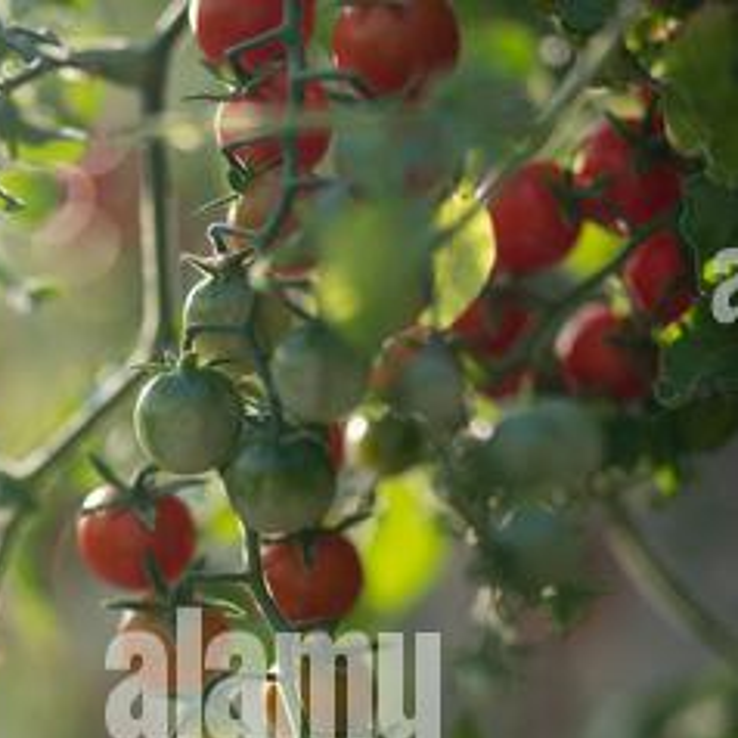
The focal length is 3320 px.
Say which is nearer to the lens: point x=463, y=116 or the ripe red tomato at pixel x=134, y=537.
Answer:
Point x=463, y=116 is in front.
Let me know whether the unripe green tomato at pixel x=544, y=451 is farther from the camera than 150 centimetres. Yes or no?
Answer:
no
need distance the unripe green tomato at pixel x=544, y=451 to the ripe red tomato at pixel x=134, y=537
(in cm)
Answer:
13.1 centimetres or so.
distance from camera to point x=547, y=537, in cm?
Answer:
Point x=547, y=537 sits about 71.8 centimetres away.
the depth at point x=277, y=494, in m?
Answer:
It's 0.685 metres away.
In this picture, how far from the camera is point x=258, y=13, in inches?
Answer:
It's 28.5 inches away.
